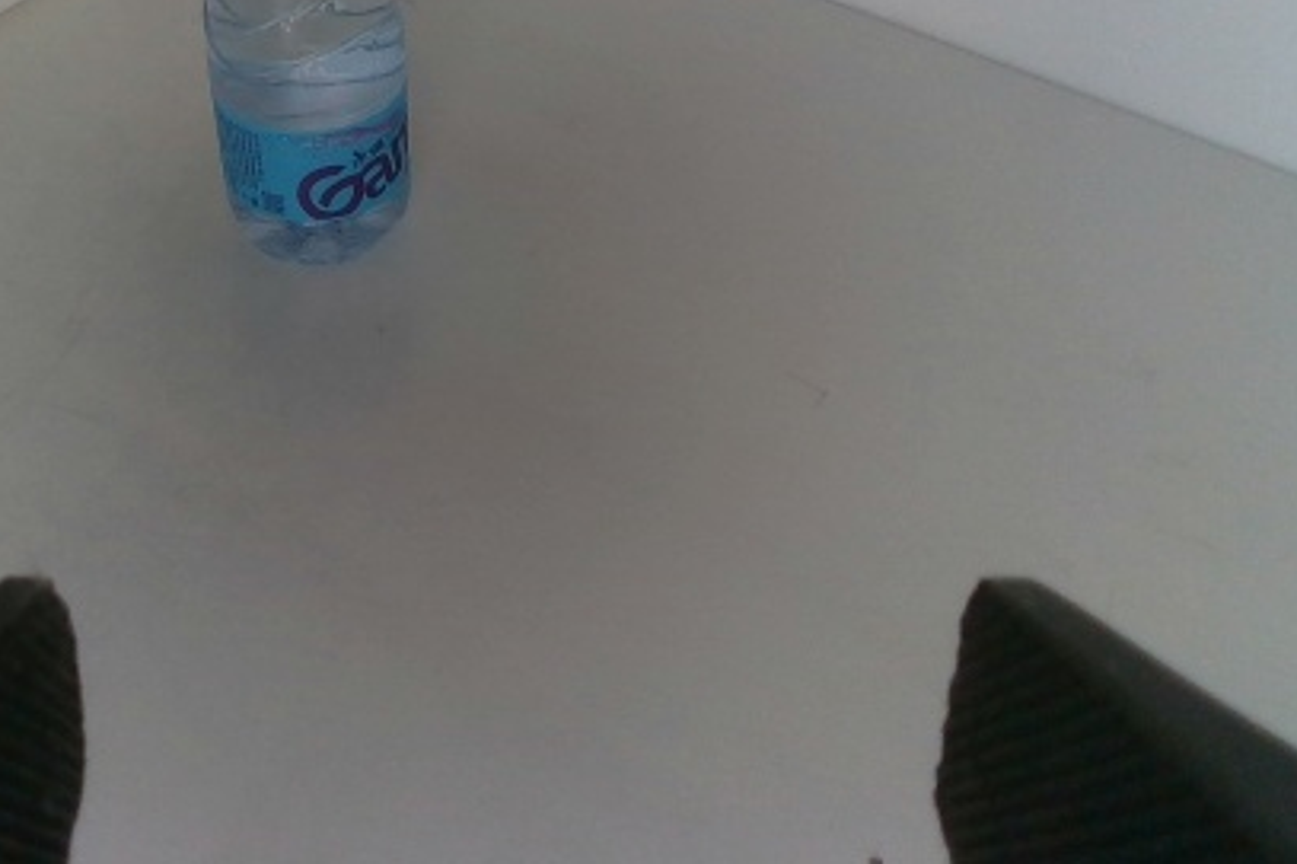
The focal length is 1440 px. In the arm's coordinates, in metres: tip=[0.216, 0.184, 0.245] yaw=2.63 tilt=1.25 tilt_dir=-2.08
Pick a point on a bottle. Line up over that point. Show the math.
Bottle: at (307, 20)
Going straight down, the gripper lands: below the image
Error right in the image ≈ -0.049 m
Error up in the image ≈ 0.322 m
Image right, in the arm's axes = (cos(yaw), sin(yaw)) = (cos(2.63), sin(2.63)) = (-0.872, 0.490)
Image up, in the arm's axes = (-sin(yaw), cos(yaw)) = (-0.490, -0.872)
Move = error right × image right + error up × image up = -0.049 × (-0.872, 0.490) + 0.322 × (-0.490, -0.872) = (-0.115, -0.305) m
Goal = tip + move = (0.216, 0.184) + (-0.115, -0.305) = (0.101, -0.121) m
Distance to move = √((-0.115)² + (-0.305)²) = 0.326 m
Lined up to begin with (within 0.02 m)? 0.326 ≥ 0.02, so no
